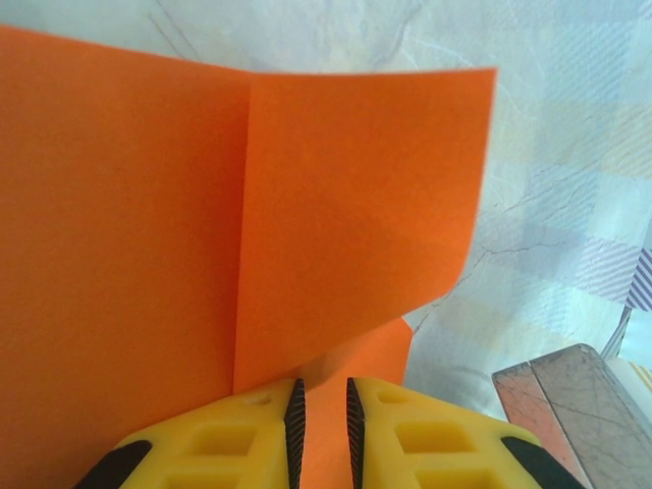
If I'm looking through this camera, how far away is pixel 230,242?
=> 7.0 centimetres
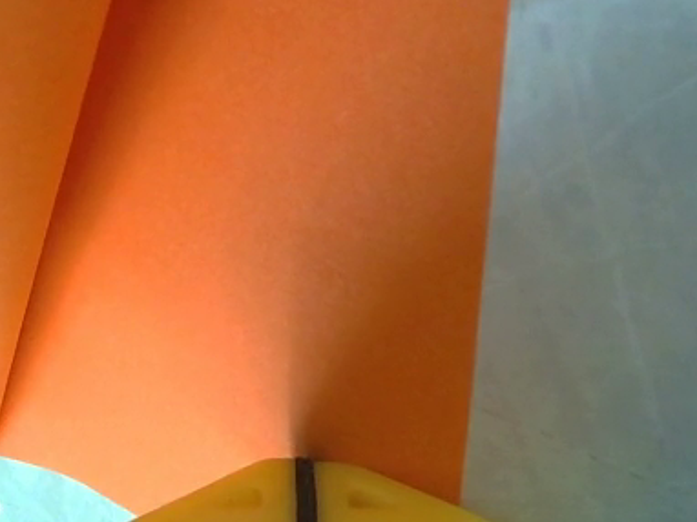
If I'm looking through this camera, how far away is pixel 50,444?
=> 13.1 centimetres
